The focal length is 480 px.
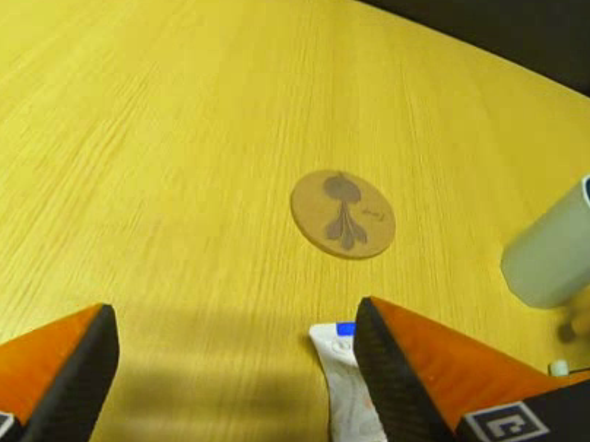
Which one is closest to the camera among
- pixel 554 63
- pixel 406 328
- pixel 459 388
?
pixel 459 388

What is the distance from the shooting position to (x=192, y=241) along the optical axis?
0.956ft

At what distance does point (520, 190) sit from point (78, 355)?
0.465 metres

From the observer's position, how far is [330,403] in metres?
0.255

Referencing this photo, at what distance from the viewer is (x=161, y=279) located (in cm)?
26.8

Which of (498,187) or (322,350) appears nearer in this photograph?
(322,350)

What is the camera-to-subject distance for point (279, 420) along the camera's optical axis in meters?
0.242

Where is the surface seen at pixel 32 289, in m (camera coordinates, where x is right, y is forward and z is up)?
(-0.141, 0.228, -0.050)

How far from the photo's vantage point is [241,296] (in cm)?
28.2

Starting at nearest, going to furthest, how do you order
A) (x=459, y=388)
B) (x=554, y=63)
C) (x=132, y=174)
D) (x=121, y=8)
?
(x=459, y=388), (x=132, y=174), (x=121, y=8), (x=554, y=63)

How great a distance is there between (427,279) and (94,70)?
0.331m

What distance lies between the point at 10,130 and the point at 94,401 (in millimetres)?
251

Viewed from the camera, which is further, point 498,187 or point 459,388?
point 498,187

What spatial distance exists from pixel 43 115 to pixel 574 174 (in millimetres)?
590

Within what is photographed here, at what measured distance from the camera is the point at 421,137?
0.456 meters

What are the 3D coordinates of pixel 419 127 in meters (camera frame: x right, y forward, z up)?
(0.132, 0.467, 0.105)

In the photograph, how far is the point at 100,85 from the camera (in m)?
0.341

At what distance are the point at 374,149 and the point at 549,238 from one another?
18.2cm

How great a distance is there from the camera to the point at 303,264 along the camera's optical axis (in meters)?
0.314

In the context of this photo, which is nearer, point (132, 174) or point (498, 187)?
point (132, 174)

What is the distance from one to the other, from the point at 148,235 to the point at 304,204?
0.391 feet

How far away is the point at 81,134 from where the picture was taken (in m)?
0.304

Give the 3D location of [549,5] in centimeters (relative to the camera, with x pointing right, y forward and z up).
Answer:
(41.1, 57.5, 34.7)
